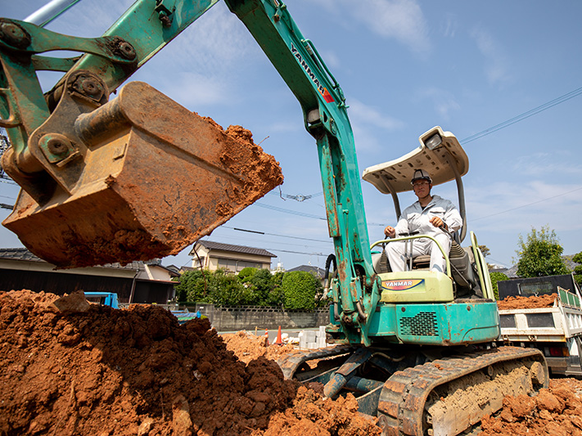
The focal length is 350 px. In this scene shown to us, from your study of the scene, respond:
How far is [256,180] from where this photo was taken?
2377mm

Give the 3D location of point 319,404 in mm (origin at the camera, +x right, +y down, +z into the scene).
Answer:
(227, 1461, 2726)

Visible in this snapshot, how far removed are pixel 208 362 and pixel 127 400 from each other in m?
0.58

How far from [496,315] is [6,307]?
494 cm

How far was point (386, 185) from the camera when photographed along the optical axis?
5.62m

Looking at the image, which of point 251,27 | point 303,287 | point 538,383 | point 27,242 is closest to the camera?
point 27,242

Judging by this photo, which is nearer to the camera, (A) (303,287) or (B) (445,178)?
(B) (445,178)

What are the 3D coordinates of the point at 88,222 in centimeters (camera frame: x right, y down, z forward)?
(-114, 3, 201)

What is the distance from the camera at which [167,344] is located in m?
2.57

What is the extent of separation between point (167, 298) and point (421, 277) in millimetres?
23896

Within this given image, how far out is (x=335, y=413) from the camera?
2.69m

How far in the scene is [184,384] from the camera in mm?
2390

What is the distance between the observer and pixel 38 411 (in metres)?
1.99

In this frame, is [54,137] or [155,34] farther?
[155,34]

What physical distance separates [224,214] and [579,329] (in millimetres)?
8079

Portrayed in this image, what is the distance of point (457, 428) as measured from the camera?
10.2 ft

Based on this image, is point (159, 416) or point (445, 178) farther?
point (445, 178)

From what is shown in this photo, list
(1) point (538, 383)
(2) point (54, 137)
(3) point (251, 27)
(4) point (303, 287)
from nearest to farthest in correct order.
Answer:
(2) point (54, 137)
(3) point (251, 27)
(1) point (538, 383)
(4) point (303, 287)

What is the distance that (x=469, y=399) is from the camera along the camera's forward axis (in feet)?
11.1

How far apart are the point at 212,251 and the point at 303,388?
35.6 meters

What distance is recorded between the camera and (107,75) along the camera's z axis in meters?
2.37

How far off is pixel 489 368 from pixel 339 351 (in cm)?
172

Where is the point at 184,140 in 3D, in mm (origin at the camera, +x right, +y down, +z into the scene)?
(-619, -454, 2060)
